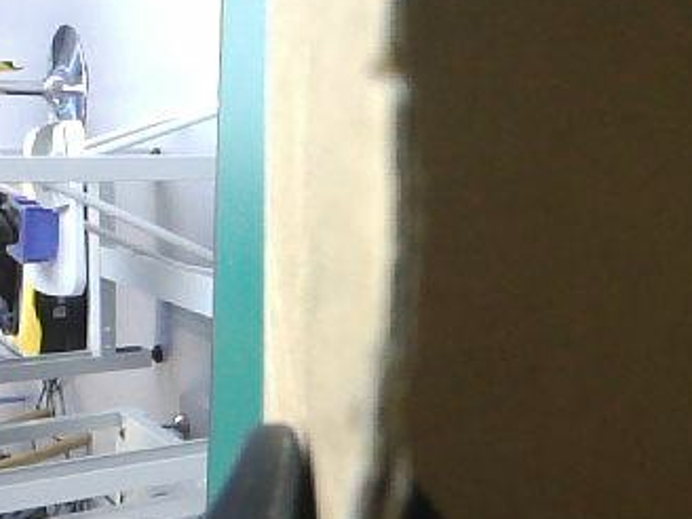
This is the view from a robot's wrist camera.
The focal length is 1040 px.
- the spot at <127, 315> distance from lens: 2.02 metres
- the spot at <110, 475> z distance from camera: 1.40 metres
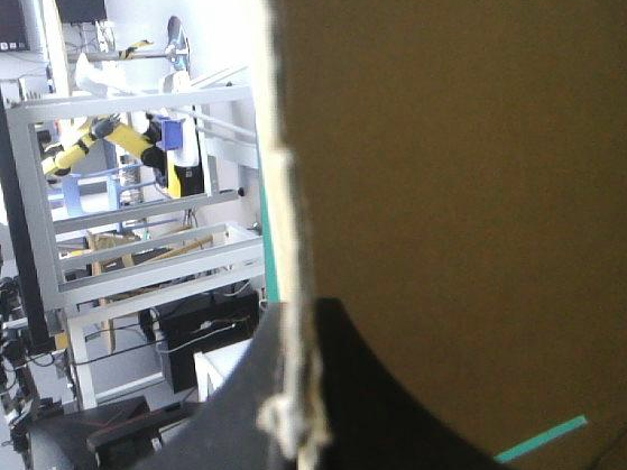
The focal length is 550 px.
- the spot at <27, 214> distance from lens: 1.10 metres
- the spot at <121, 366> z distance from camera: 1.49 metres
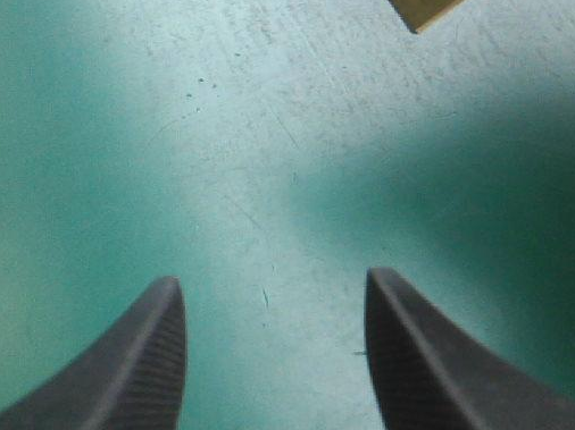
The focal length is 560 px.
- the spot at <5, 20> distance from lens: 0.38 metres
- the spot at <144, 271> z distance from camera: 0.29 metres
